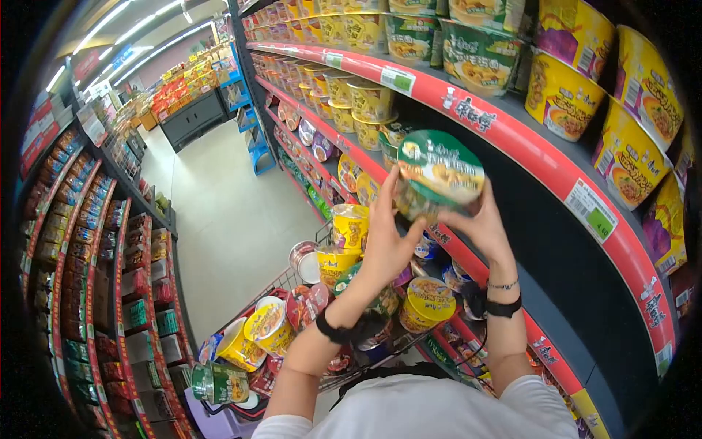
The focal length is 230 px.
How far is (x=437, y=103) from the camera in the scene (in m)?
0.297

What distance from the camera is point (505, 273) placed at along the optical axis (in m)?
0.273

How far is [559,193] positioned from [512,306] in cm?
18.6

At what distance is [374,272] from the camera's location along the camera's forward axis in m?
0.274

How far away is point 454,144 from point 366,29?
0.303 m

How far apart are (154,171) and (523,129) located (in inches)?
133.42

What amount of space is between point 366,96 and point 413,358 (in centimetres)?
126.3

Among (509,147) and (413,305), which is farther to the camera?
(413,305)

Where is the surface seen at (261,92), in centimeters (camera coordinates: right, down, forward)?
(-70.1, -91.5, 132.0)

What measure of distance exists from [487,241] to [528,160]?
0.418 feet

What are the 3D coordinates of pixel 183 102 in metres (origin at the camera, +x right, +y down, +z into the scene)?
(-2.146, -1.426, 1.833)

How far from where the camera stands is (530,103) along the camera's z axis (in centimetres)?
22.3

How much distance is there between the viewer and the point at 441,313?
1.536 feet

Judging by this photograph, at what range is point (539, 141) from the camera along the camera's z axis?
0.199 meters

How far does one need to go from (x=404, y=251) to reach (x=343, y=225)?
1.192 ft

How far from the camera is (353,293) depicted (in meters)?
0.277

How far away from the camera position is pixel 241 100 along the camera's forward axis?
1413 mm

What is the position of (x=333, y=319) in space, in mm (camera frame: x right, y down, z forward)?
(-35, 138, 287)

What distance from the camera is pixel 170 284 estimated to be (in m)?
1.207
